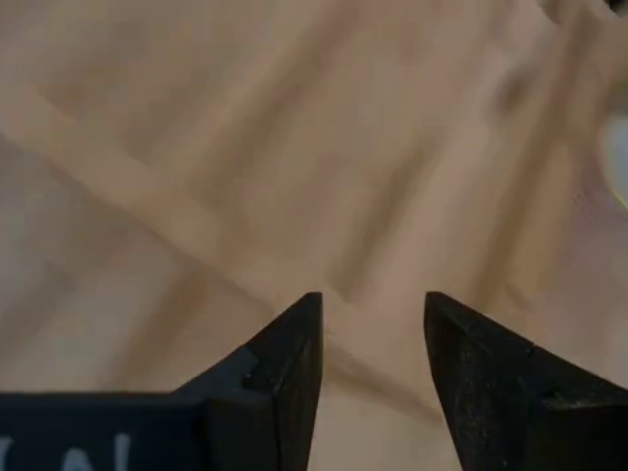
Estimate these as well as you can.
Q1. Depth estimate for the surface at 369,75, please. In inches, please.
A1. Approximately 6.7 in.

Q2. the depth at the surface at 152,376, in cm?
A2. Approximately 27.5 cm.

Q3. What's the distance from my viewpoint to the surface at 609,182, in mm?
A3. Approximately 316 mm.

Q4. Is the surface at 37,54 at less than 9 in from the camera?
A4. Yes.

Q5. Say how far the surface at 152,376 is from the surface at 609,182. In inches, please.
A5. Approximately 14.2 in.

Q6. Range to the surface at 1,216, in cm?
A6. Approximately 26.8 cm.

